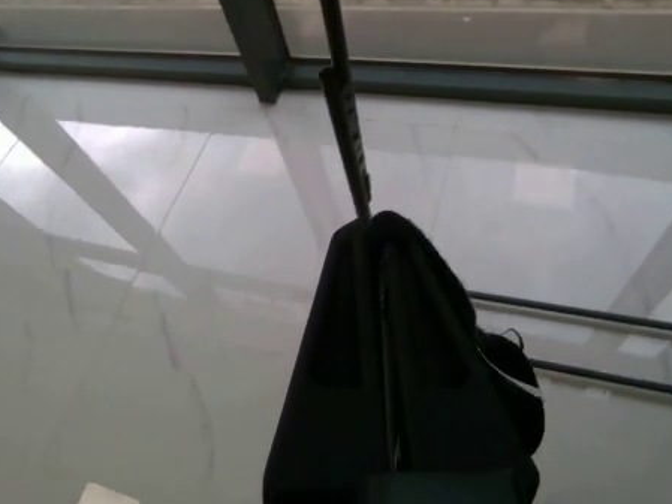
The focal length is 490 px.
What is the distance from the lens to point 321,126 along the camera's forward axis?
5.237 ft

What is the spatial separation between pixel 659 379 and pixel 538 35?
951 mm

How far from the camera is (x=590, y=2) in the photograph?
126.9 cm

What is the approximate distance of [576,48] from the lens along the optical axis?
4.566 feet

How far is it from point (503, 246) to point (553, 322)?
23.1 cm

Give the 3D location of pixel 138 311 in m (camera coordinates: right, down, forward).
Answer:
(-0.566, 0.171, 1.385)

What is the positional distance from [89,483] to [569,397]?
3.676 ft

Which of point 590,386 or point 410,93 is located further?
point 410,93

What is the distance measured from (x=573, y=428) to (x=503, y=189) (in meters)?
0.640

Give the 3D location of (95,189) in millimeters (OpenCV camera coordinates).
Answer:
(-817, -212, 1634)

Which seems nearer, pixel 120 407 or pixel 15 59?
pixel 120 407

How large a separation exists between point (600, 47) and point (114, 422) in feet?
5.381

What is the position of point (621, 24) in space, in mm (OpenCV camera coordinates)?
(749, -599, 1300)

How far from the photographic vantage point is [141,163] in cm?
165.3

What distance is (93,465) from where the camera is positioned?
116.1cm

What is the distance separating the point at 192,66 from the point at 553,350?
1496 mm

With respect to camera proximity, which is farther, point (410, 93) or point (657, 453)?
point (410, 93)

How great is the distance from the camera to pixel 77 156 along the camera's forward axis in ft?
5.653

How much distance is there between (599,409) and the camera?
42.64 inches

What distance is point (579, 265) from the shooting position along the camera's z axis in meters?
1.246

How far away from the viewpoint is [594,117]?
1.444 m
